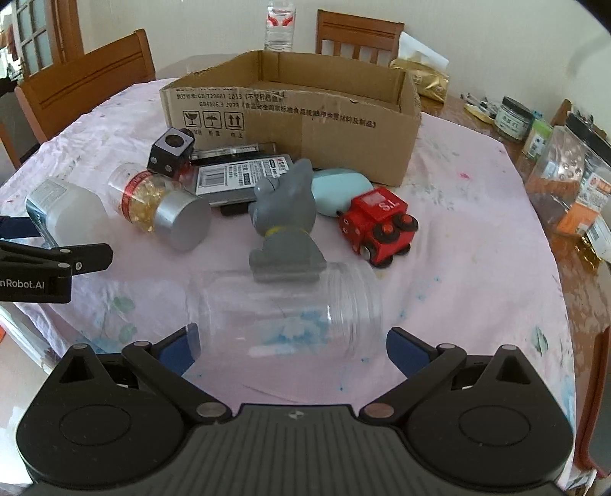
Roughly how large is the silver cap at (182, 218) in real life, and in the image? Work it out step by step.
Real span ~ 3.7 cm
Edges: (171, 246), (193, 194)
Span in pixels = sqrt((193 - 171)**2 + (246 - 194)**2) = 56 px
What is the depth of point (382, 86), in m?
0.37
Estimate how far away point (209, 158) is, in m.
0.23
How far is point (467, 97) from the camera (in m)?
0.53
